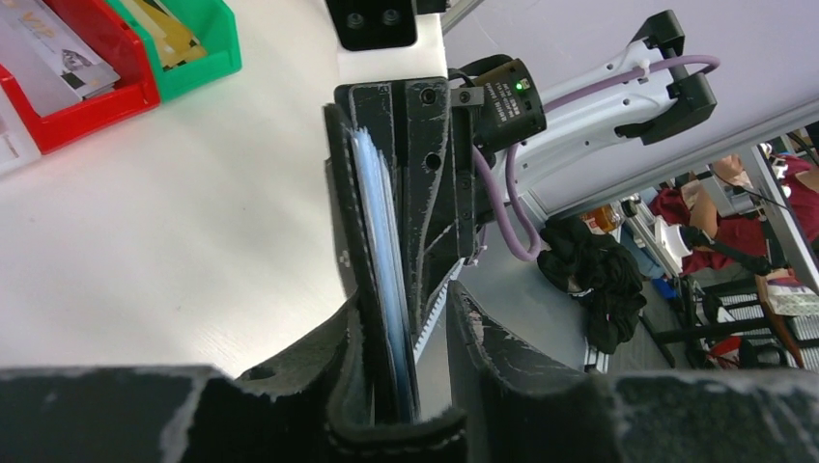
- The red bin seen at x=124, y=52 is on the left or the right of the end effector? Answer in JSON.
- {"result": "left"}
- Along the tool's pointing axis, how far past the tip is the red bin seen at x=124, y=52 in metres? No need to be exact. Answer in JSON.
- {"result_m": 0.31}
